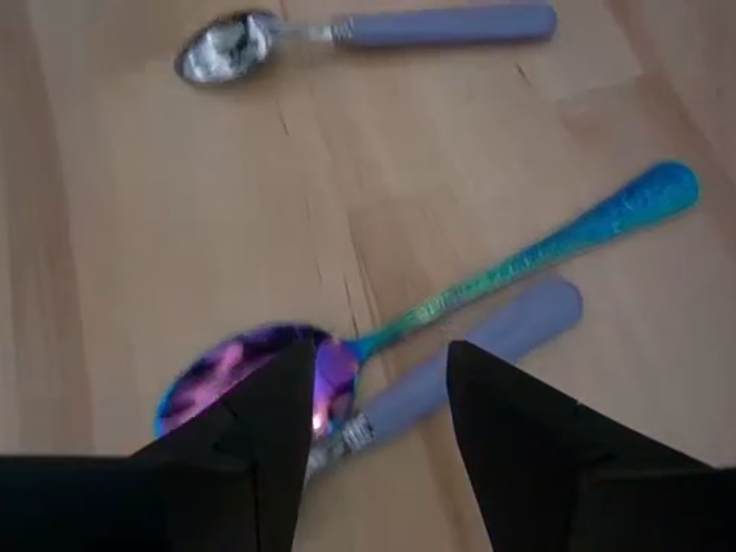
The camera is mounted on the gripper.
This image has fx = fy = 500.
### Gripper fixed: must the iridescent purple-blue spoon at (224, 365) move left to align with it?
no

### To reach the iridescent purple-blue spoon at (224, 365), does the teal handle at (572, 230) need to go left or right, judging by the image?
left

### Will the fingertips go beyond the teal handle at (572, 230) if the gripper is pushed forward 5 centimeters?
no

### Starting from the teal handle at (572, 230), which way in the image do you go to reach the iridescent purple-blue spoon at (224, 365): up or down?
down

